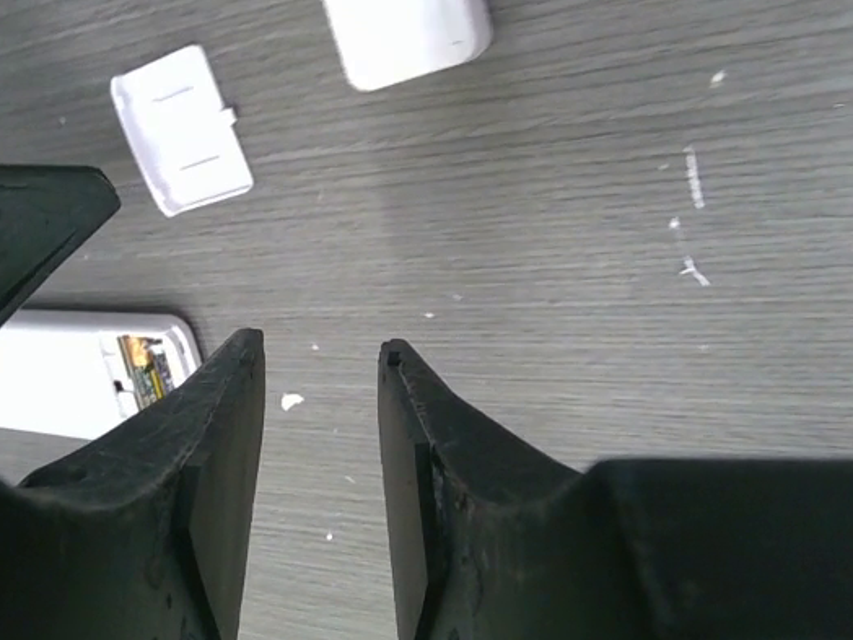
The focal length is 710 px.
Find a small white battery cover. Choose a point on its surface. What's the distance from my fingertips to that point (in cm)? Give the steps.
Where the fingertips would meet: pixel (318, 351), depth ~ 14.9 cm
Small white battery cover: pixel (168, 101), depth ~ 23.0 cm
Ahead = object depth - fingertip depth = 23.0 - 14.9 = 8.1 cm
Right of the fingertips ~ -5.1 cm
Down from the fingertips ~ -7.2 cm
Total distance = sqrt(ahead**2 + right**2 + down**2) = sqrt(8.1**2 + (-5.1)**2 + (-7.2)**2) = 12.0 cm
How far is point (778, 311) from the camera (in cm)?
18.6
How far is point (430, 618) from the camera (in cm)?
7.3
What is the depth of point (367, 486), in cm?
26.6
